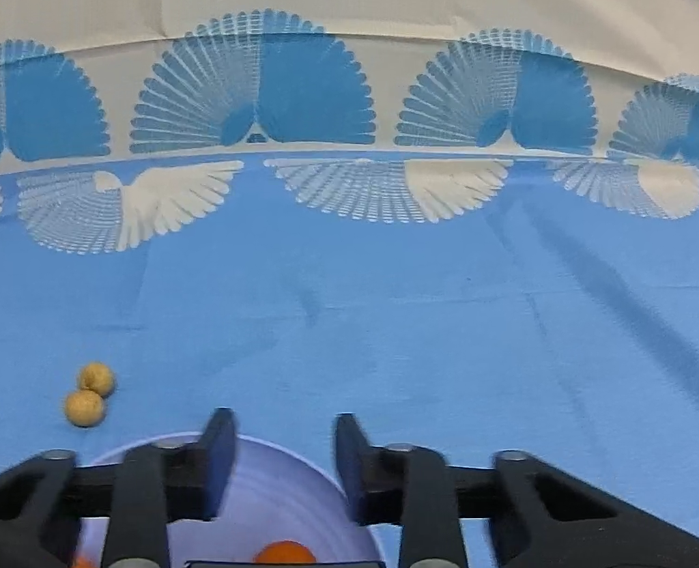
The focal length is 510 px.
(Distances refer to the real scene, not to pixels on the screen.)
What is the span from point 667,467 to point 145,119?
600 mm

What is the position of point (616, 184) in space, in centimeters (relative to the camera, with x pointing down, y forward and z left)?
(-12.3, 56.2, -33.2)

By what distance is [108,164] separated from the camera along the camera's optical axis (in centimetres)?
54.8

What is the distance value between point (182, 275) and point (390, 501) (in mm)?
374

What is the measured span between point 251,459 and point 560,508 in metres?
0.224

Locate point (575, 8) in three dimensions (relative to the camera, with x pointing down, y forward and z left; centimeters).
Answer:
(-34.3, 53.0, -29.3)

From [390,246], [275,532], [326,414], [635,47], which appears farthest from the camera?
[635,47]

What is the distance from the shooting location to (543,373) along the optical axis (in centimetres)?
34.6

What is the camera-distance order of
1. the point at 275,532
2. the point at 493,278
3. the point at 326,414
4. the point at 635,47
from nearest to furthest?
the point at 275,532
the point at 326,414
the point at 493,278
the point at 635,47

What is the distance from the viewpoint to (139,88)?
0.514m

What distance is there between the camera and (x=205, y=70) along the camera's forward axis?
520mm

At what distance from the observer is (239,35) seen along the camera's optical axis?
0.509 meters

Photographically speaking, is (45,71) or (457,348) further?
(45,71)

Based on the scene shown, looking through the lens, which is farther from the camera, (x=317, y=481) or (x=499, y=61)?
(x=499, y=61)

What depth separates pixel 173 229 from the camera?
48.4 cm

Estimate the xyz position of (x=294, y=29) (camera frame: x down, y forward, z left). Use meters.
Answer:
(-0.282, 0.515, 0.054)

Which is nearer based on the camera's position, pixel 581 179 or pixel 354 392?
pixel 354 392

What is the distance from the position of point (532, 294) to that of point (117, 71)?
19.25 inches

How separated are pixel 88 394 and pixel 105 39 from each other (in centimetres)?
40.2

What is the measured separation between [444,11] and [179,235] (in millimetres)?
389

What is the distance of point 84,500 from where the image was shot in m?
0.077

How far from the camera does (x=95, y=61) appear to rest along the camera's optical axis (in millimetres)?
489

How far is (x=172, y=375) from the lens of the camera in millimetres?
347
